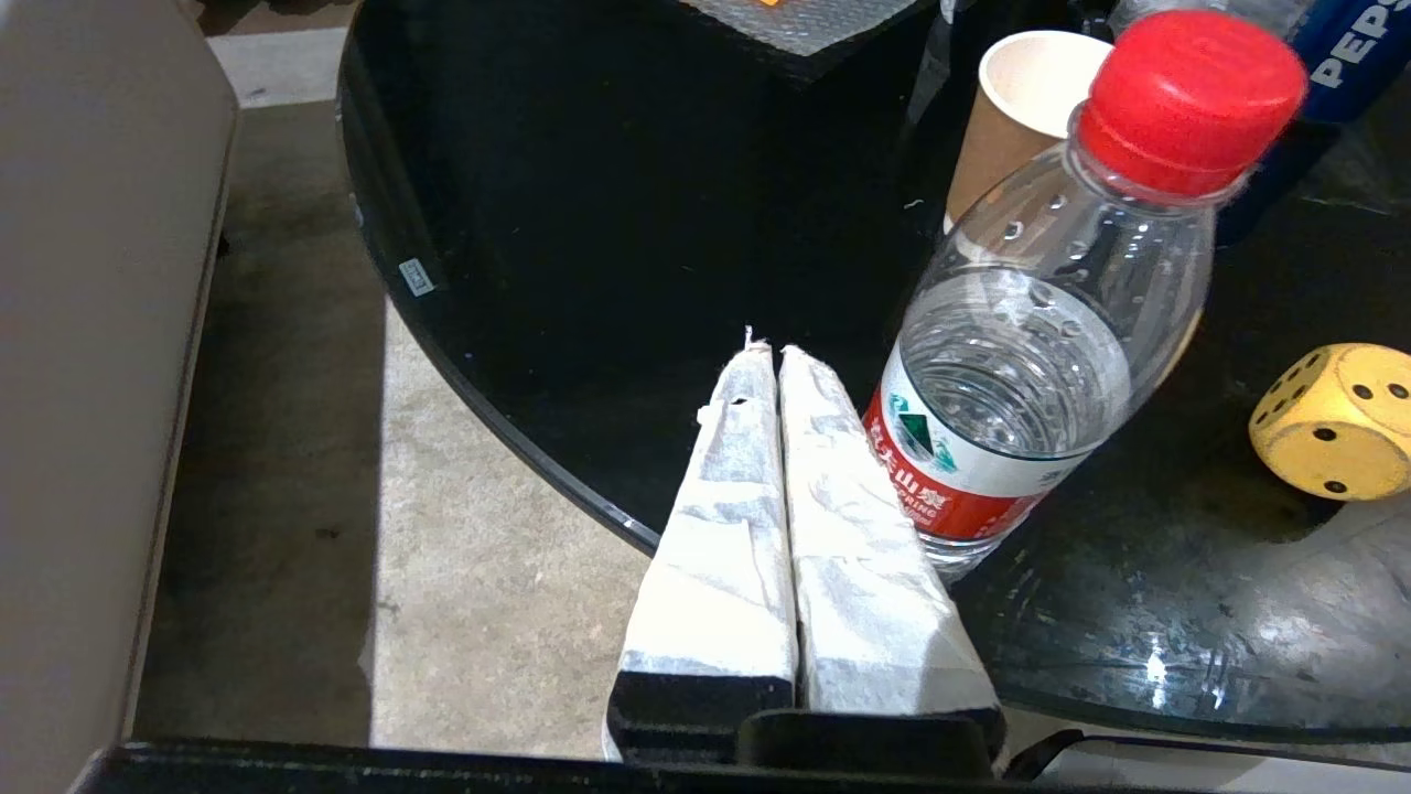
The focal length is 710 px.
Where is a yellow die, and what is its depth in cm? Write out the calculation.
Pixel: (1336, 421)
Opposite edges: (1329, 344), (1329, 499)
Size in pixels = 499 - 344 = 155 px
Real size ~ 6.7 cm
Distance from the camera = focal length * real size / size in pixels = 710 * 6.7 / 155 = 30.7 cm
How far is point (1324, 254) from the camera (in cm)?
39.8
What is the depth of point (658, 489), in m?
0.308
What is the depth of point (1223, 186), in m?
0.133
